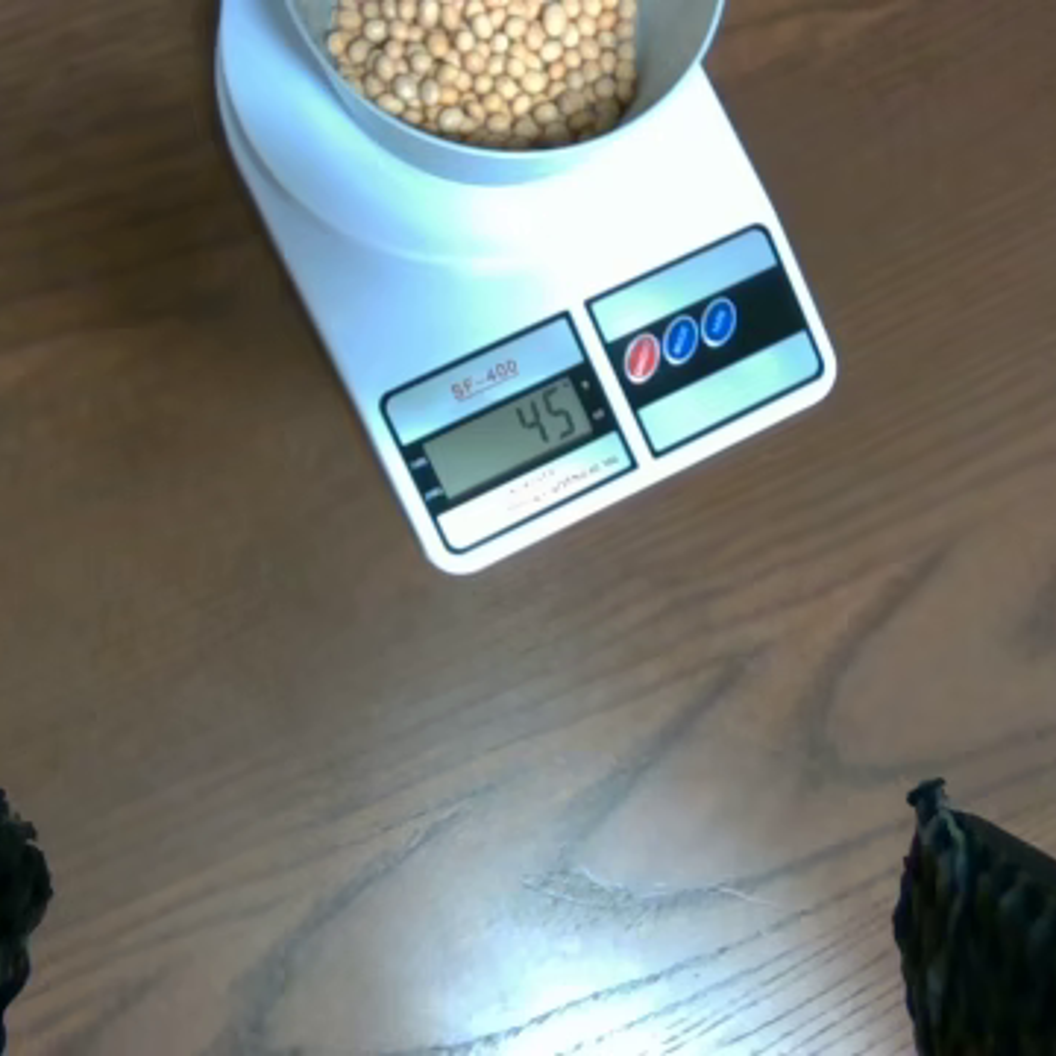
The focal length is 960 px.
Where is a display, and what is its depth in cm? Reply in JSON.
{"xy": [526, 426], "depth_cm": 30.2}
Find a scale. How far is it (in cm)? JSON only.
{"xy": [567, 318], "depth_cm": 30.3}
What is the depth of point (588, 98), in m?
0.277
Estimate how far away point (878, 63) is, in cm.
34.6
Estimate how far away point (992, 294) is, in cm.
34.5
